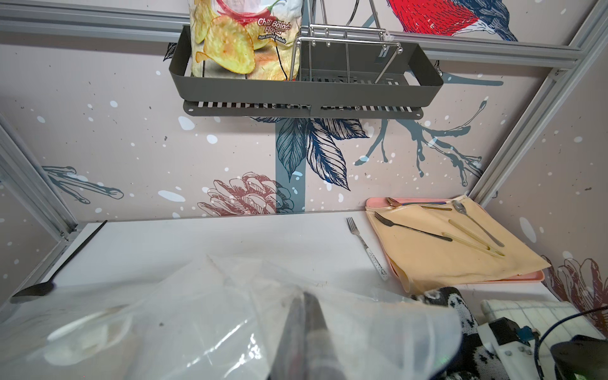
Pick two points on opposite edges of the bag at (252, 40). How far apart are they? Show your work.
Actual span ~ 14.0 cm
Opposite edges: (191, 40), (294, 40)
Span in the image = 294 - 191 = 103 px
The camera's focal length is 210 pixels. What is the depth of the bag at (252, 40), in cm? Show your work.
Depth = focal length * actual span / span in the image = 210 * 14.0 / 103 = 28.5 cm
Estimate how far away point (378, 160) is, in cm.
61.3
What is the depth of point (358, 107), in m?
0.36
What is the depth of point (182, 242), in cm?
52.7
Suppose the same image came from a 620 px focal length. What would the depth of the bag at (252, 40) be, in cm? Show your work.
Depth = focal length * actual span / span in the image = 620 * 14.0 / 103 = 84.3 cm
